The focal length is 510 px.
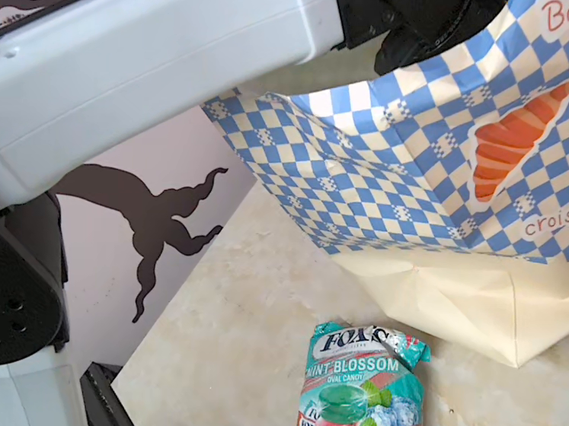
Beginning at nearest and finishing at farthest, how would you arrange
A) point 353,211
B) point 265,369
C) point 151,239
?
1. point 353,211
2. point 265,369
3. point 151,239

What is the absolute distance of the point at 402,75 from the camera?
214 millimetres

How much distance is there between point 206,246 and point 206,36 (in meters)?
0.592

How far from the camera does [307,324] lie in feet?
1.791

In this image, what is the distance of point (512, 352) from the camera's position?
33.3cm

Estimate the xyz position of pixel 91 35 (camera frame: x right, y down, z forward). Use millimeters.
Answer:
(-79, -69, 234)

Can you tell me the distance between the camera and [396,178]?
241 millimetres

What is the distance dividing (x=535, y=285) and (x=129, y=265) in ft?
1.953

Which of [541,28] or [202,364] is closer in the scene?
[541,28]

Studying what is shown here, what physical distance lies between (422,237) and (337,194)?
0.052m

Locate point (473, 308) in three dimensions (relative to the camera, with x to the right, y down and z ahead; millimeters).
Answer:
(127, 60, 326)

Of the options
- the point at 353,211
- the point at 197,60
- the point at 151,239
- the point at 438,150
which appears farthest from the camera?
the point at 151,239

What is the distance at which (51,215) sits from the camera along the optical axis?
312 millimetres

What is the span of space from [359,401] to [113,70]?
0.296m

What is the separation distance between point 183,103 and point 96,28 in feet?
0.149

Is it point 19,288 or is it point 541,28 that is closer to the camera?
point 541,28

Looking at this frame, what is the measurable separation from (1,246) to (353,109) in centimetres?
16.9

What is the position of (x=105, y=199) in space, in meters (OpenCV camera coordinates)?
(-0.234, -0.013, 0.722)

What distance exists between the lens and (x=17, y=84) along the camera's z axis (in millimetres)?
234

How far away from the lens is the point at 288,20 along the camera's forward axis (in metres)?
0.247

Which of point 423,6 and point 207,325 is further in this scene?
point 207,325

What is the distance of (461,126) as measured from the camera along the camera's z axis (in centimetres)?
21.9

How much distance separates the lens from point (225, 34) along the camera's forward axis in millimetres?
245
